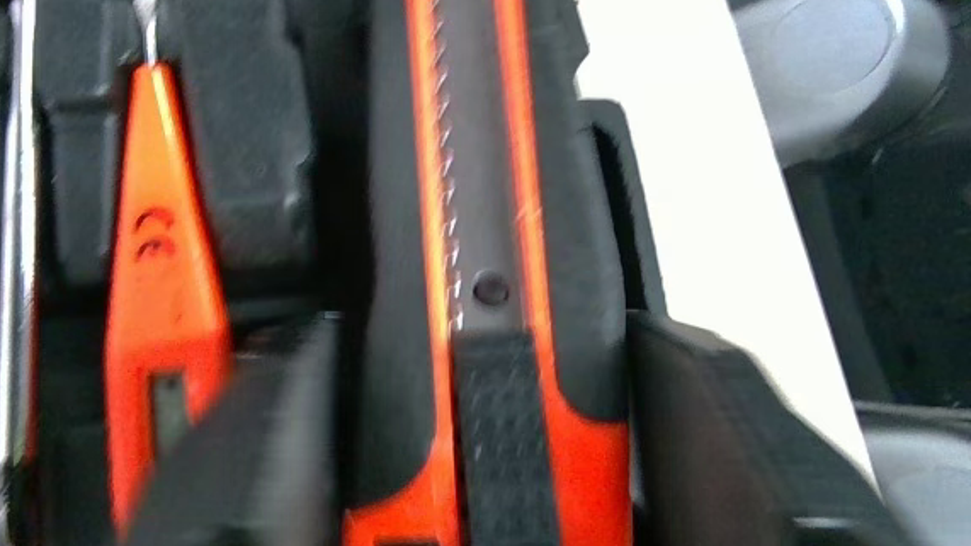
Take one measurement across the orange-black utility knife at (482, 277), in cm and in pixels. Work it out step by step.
Physical size ~ 3.5 cm
Opposite edges: (374, 277), (621, 277)
Size in pixels = 621 - 374 = 247 px
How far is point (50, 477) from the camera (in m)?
0.094
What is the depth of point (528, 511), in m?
0.081
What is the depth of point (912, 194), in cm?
30.4
